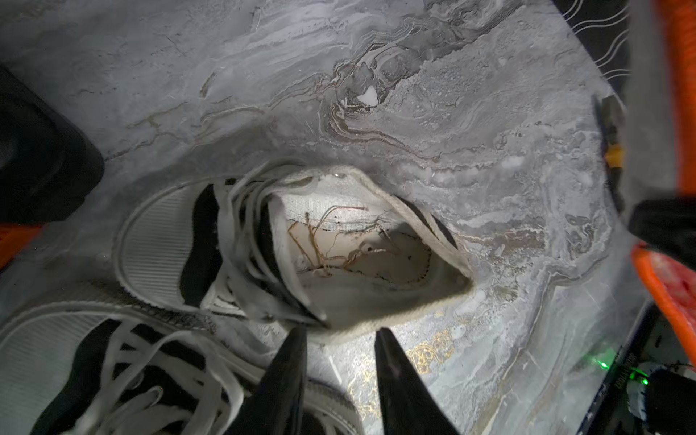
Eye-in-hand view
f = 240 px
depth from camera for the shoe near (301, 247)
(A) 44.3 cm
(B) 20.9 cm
B

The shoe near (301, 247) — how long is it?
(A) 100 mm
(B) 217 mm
B

